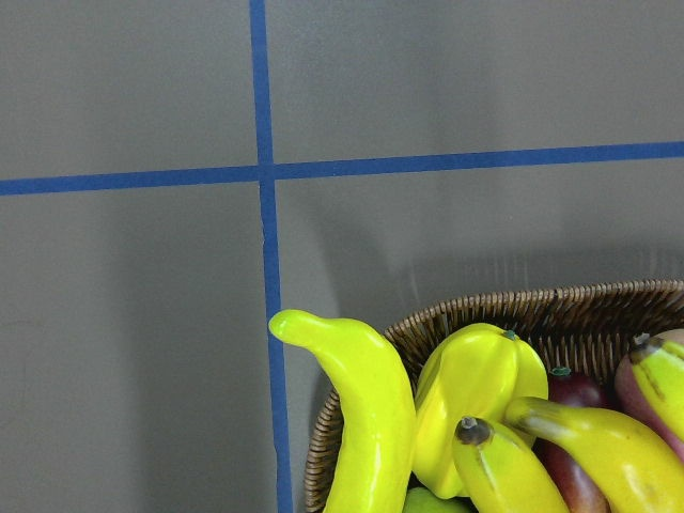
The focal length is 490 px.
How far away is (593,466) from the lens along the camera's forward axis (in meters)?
0.226

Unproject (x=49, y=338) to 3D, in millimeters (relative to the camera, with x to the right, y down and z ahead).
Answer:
(-195, 56, 327)

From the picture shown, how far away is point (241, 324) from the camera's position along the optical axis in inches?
12.80

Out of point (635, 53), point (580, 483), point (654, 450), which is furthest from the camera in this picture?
point (635, 53)

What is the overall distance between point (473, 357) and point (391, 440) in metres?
0.061

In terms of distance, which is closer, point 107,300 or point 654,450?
point 654,450

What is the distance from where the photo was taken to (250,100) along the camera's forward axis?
1.048 ft

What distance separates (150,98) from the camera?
32.0cm

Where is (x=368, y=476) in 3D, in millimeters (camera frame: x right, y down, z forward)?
(13, 113, 252)

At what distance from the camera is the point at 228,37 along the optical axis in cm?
31.8

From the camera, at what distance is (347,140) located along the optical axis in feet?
1.048

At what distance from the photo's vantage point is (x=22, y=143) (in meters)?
0.322

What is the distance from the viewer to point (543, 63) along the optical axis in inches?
12.46

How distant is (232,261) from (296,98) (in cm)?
11.4

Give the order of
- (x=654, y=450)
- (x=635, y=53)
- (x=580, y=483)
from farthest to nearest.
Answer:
(x=635, y=53)
(x=580, y=483)
(x=654, y=450)

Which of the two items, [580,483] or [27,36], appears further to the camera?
[27,36]

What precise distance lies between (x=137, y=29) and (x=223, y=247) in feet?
0.497

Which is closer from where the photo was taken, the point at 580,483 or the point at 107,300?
the point at 580,483

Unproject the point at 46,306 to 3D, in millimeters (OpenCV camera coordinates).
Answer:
(-196, 34, 326)

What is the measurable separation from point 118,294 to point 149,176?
8.0 cm

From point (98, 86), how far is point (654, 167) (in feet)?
1.195

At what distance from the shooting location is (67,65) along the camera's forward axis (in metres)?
0.320

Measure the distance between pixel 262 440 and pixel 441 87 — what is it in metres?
0.260
